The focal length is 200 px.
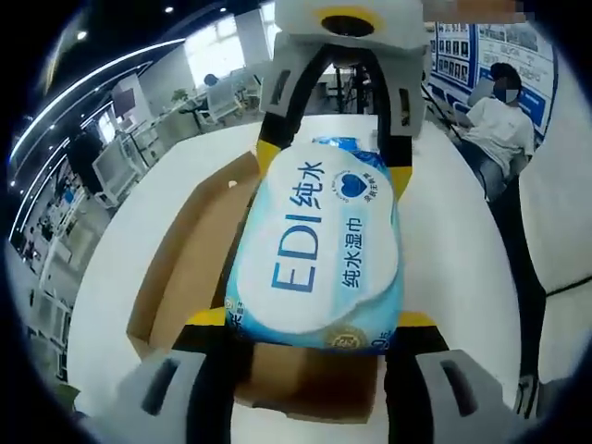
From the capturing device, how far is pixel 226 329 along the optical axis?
7.6cm

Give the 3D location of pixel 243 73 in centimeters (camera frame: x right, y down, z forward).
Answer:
(-109.0, -259.5, 246.3)

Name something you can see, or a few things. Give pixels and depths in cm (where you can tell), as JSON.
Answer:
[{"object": "open cardboard shoe box", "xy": [180, 268], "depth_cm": 23.4}, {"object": "person", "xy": [499, 120]}, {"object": "white table", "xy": [157, 176], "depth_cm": 59.3}]

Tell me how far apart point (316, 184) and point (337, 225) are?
0.026 metres

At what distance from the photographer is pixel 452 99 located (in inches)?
52.19

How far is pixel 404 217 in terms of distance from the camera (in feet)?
0.999

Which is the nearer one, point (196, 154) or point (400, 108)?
point (400, 108)

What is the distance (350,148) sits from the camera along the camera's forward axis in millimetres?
342

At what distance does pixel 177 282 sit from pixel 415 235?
365 mm

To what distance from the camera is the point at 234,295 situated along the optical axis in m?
0.086

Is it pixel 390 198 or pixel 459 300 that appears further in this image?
pixel 459 300

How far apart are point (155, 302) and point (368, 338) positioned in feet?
0.969

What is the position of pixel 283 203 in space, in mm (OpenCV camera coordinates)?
(-12, -11, 99)

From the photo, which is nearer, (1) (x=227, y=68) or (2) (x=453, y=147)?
(2) (x=453, y=147)

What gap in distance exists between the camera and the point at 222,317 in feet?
0.283

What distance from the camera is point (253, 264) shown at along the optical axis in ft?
0.285

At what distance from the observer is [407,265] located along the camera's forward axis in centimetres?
25.2

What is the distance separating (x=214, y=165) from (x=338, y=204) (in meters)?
0.547
